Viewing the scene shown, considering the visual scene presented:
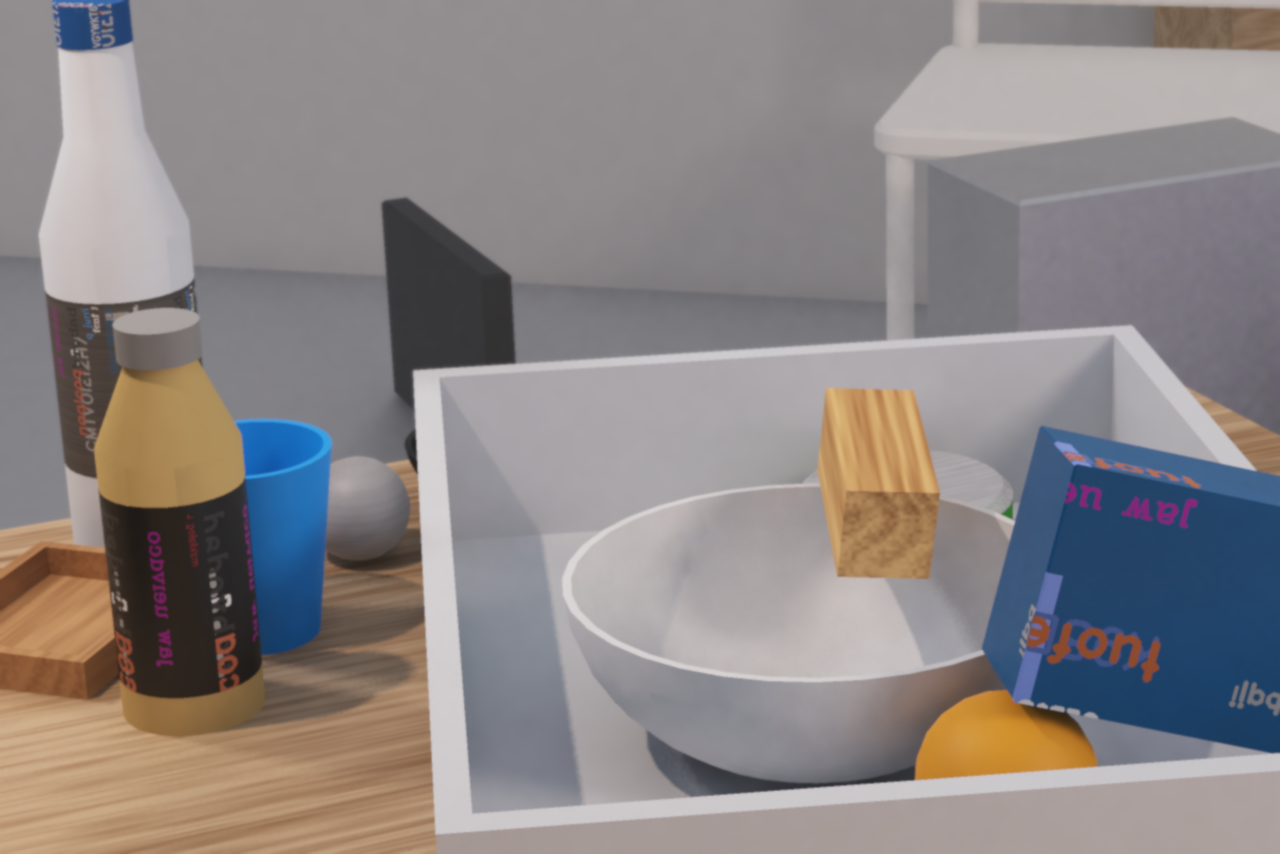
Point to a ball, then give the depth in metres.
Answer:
(365,509), 1.113 metres

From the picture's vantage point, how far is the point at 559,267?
3.868 metres

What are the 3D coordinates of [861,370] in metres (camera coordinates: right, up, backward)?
(0.091, 0.023, -1.137)

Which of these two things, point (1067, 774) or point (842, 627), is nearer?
point (1067, 774)

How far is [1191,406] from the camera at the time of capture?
1057mm

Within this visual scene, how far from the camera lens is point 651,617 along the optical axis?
99.8 centimetres

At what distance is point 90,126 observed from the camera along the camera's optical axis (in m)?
1.087

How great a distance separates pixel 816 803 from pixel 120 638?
0.325m

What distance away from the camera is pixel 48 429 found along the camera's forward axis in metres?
3.382

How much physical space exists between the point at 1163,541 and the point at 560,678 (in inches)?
10.78

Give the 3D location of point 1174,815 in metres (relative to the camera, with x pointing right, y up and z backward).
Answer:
(0.150, -0.109, -0.775)

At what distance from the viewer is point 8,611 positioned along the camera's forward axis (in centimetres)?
109.3

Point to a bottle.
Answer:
[177,535]

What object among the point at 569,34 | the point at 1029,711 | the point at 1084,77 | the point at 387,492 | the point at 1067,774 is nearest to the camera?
the point at 1067,774

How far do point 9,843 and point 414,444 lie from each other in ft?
1.081

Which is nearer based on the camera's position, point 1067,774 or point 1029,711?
point 1067,774

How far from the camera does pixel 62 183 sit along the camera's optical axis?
1.095 m

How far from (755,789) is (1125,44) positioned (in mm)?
2744

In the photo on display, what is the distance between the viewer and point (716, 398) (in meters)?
1.136
